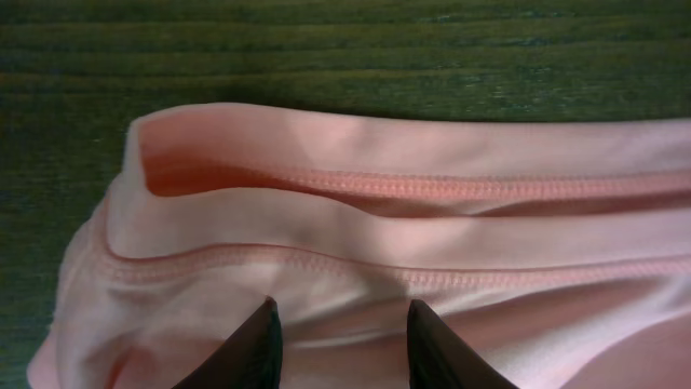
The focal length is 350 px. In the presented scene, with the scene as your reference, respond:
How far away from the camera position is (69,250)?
0.307ft

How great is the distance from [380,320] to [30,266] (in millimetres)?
96

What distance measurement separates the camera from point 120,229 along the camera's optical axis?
0.087 m

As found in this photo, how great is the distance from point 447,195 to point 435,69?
35mm

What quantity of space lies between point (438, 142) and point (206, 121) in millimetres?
60

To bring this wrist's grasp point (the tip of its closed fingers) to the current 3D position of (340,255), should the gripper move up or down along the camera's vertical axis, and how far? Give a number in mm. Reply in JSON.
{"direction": "up", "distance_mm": 18}

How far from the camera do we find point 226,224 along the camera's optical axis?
8.9 cm

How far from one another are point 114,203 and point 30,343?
4.9cm

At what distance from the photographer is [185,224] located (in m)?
0.088

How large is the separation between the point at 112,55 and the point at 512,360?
0.137 m

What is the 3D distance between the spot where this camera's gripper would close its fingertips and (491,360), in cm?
4.4

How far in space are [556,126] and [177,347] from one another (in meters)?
0.121

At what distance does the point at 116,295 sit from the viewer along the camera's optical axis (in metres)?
0.088

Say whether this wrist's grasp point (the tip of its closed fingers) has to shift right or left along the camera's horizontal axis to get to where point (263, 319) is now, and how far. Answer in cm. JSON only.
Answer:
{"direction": "left", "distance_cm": 1.8}

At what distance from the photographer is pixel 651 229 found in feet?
0.332

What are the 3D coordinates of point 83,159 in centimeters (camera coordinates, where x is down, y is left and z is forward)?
(-1.0, 7.0, 9.3)

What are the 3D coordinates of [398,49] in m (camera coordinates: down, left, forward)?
(-0.040, -0.014, 0.097)

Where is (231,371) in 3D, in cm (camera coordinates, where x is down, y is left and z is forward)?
(3.0, 2.0, 6.0)

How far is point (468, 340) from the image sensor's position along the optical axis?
99 mm

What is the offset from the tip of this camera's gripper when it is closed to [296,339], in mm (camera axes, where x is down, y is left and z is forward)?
(6, 13, 1)

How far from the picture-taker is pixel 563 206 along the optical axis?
0.327ft

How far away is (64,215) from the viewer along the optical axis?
94 mm
